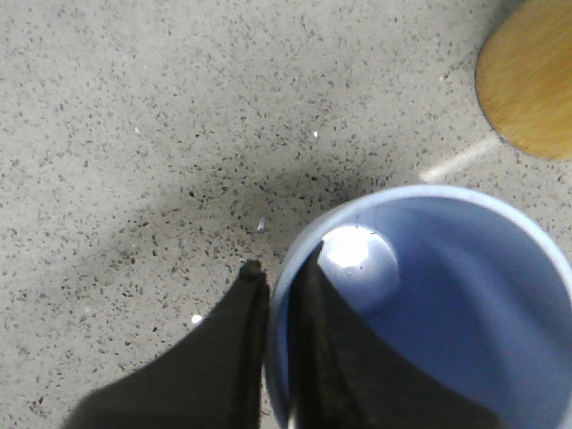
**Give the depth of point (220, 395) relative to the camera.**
around 60 mm

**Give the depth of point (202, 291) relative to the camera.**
around 210 mm

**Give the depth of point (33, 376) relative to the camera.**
around 203 mm

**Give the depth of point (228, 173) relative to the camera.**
around 218 mm

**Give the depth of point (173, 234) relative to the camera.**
around 213 mm

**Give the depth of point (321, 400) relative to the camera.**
around 73 mm

